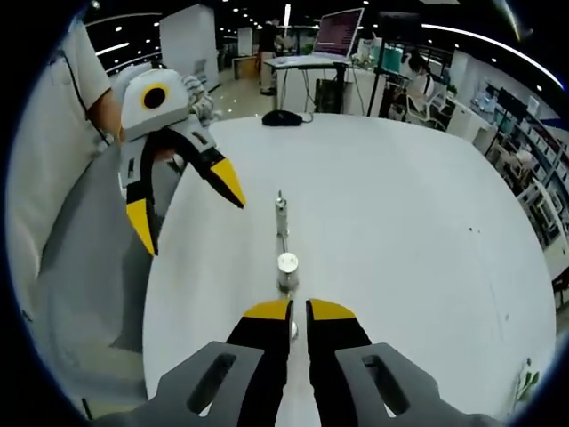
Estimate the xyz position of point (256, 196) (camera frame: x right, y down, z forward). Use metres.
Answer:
(-0.061, -0.034, 0.302)

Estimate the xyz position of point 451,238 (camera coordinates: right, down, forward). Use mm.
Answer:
(282, 39, 250)

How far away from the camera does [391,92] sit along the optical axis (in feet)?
5.241

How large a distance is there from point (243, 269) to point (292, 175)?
189 mm

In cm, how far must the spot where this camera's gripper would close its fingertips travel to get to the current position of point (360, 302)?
11.1

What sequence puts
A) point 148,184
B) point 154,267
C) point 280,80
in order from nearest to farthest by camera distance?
point 148,184 → point 154,267 → point 280,80

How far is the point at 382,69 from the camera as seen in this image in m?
1.205

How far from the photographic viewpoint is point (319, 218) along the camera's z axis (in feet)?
0.903

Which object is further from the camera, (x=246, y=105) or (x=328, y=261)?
(x=246, y=105)

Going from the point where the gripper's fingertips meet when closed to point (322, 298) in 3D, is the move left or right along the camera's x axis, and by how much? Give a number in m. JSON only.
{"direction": "right", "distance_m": 0.029}

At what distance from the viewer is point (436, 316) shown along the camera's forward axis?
0.174 m

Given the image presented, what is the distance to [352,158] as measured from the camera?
375 millimetres

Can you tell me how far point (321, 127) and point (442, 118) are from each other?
3.568 m

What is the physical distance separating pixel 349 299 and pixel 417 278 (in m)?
0.107

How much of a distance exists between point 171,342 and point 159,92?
0.272m

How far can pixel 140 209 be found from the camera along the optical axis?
11.7 cm

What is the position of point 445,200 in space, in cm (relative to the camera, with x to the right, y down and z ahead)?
(32.8, -3.6, 30.9)

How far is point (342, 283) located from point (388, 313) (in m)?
0.071

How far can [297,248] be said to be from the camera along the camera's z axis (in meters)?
0.244

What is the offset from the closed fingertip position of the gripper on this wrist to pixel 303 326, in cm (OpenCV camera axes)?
(0.7, 5.7, 5.7)

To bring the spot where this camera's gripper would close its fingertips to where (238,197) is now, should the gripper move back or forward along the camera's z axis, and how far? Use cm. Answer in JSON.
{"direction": "forward", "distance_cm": 2.9}

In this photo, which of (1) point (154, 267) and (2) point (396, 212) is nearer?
(1) point (154, 267)

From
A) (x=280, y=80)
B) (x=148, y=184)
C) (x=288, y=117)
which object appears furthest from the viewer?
(x=280, y=80)

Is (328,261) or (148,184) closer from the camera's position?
(148,184)

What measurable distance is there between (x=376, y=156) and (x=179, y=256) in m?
0.433

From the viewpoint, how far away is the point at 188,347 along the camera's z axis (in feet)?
0.507

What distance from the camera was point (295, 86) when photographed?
66.23 inches
